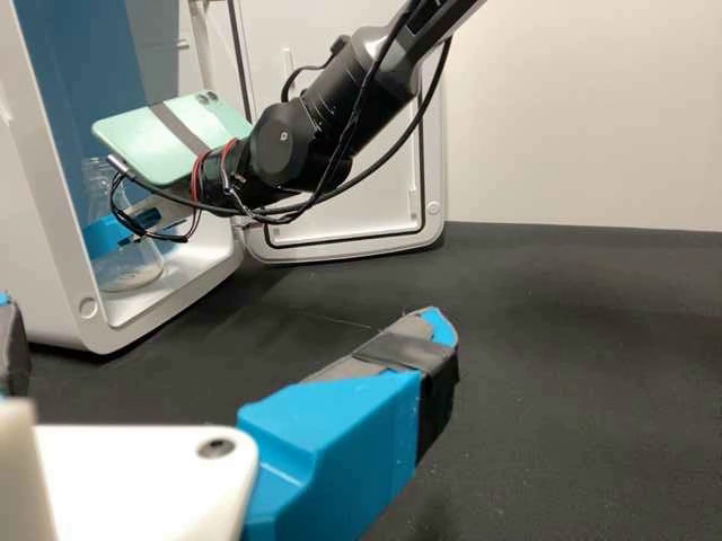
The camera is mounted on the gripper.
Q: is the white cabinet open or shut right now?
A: It's open, with its door swung out to the side.
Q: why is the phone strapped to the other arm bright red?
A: It's not red, it's mint green.
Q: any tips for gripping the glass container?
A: Grip it gently but firmly and keep it upright, since glass can break or spill.
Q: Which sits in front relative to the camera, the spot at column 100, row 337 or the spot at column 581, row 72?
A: The spot at column 100, row 337.
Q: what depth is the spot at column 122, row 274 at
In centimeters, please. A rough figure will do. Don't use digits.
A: Fifty-six centimetres.
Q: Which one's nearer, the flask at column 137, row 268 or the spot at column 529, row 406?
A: The spot at column 529, row 406.
